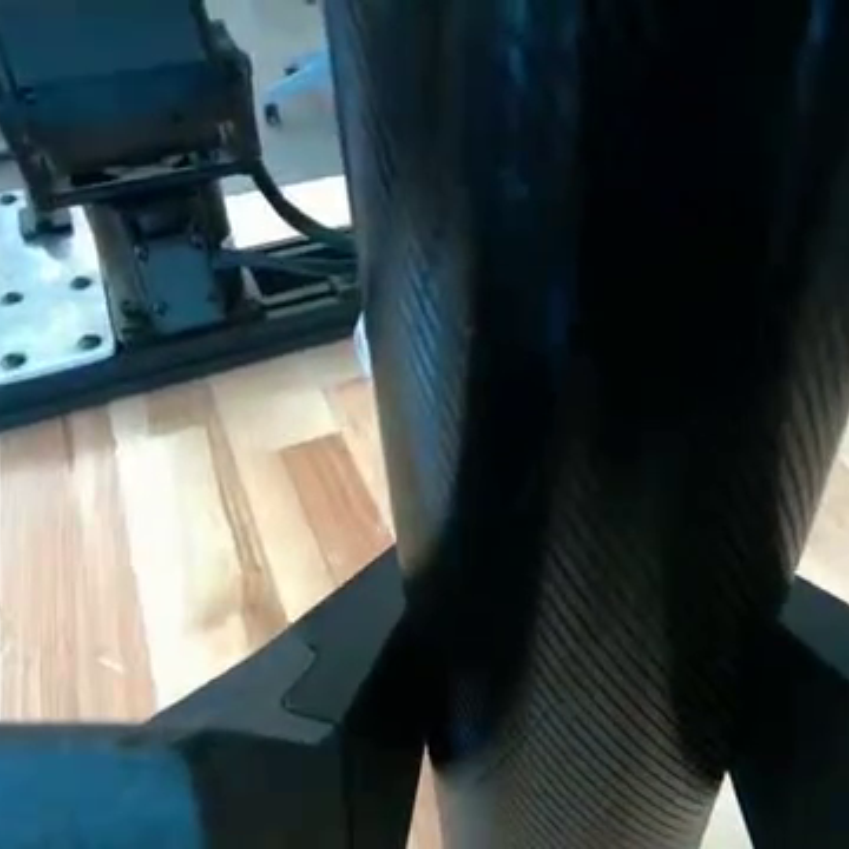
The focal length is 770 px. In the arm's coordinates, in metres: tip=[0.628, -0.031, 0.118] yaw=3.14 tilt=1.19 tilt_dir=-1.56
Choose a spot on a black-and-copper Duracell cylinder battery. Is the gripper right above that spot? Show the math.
Black-and-copper Duracell cylinder battery: at (635, 163)
Where the gripper would land: below the image
Offset right in the image ≈ 0.001 m
Offset up in the image ≈ -0.025 m (as if seen from straight overhead; perspective puts the point's pixel above the landing spot)
Image right, in the arm's axes = (cos(yaw), sin(yaw)) = (cos(3.14), sin(3.14)) = (-1.000, 0.002)
Image up, in the arm's axes = (-sin(yaw), cos(yaw)) = (-0.002, -1.000)
Move = offset right × image right + offset up × image up = 0.001 × (-1.000, 0.002) + (-0.025) × (-0.002, -1.000) = (-0.001, 0.025) m
New position = tip + move = (0.628, -0.031) + (-0.001, 0.025) = (0.627, -0.006) m
Distance to move = √((-0.001)² + 0.025²) = 0.025 m
Lined up (within 0.02 m)? 0.025 ≥ 0.02, so no
